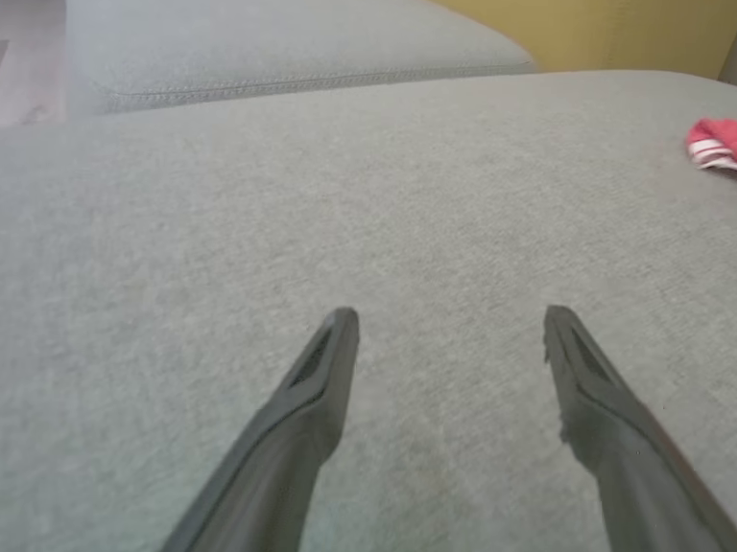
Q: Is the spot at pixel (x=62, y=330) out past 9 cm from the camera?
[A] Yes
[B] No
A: A
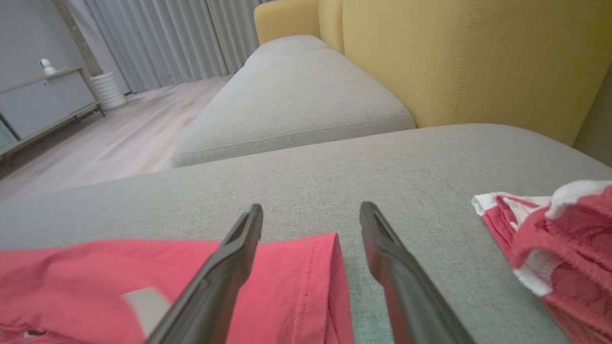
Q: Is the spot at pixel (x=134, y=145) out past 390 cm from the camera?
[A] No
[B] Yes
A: A
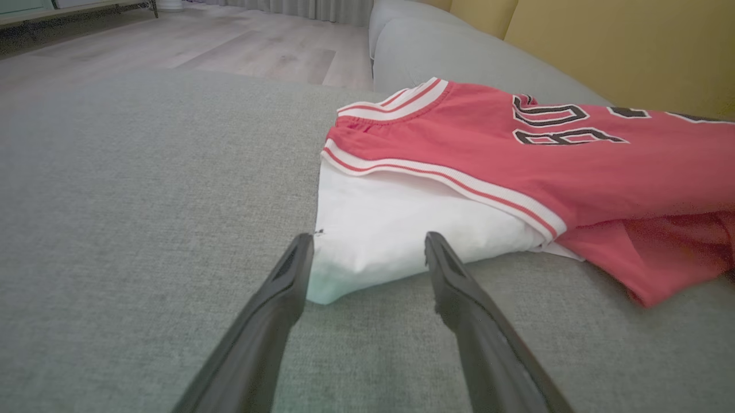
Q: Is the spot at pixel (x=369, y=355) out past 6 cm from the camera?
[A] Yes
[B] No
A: A
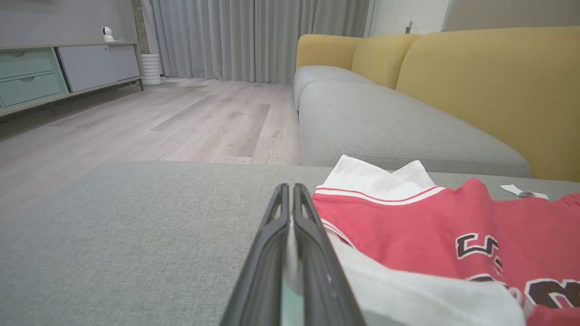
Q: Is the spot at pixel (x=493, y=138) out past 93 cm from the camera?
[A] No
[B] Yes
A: A
